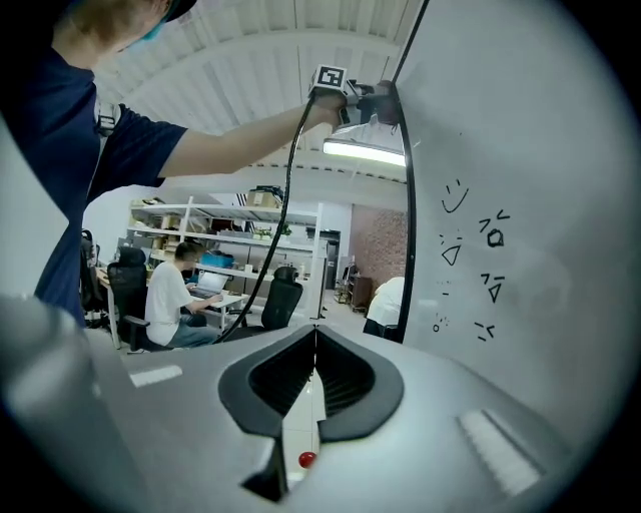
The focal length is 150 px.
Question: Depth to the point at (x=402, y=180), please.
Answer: About 7.8 feet.

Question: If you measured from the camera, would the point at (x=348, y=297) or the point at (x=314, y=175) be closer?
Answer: The point at (x=314, y=175).

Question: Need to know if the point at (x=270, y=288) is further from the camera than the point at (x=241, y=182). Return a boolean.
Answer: False

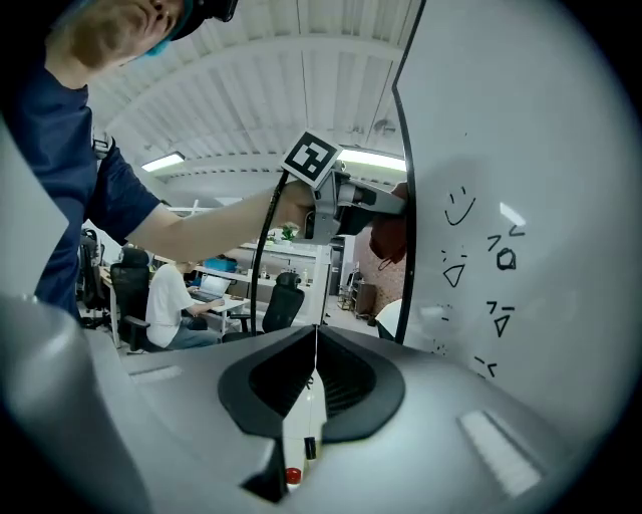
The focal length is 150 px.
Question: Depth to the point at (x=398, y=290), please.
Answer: About 9.7 feet.

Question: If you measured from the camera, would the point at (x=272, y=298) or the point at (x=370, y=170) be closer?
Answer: The point at (x=272, y=298).

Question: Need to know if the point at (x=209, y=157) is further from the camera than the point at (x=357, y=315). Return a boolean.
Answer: False

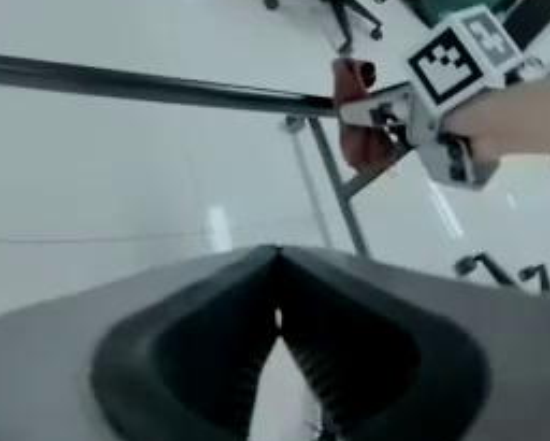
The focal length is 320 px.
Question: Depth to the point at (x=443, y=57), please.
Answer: About 0.8 feet.

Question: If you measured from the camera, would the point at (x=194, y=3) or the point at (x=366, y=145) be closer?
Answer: The point at (x=366, y=145).

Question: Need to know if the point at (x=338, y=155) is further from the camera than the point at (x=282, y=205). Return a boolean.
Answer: True

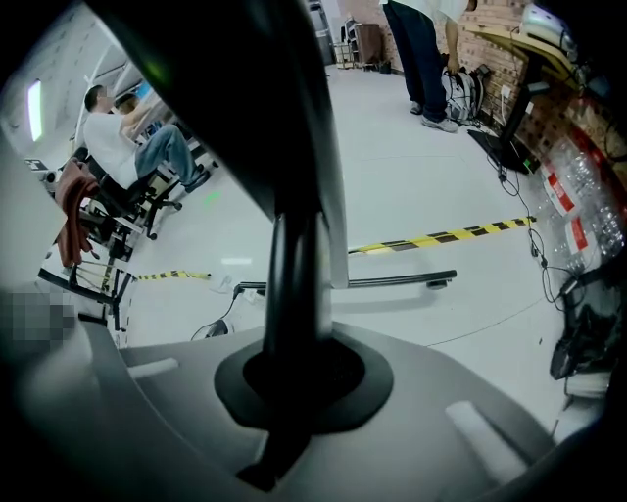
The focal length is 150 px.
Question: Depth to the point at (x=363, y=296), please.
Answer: About 1.4 feet.

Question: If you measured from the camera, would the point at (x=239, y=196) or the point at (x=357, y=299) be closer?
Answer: The point at (x=357, y=299).

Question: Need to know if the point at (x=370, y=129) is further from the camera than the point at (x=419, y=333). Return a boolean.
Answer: True

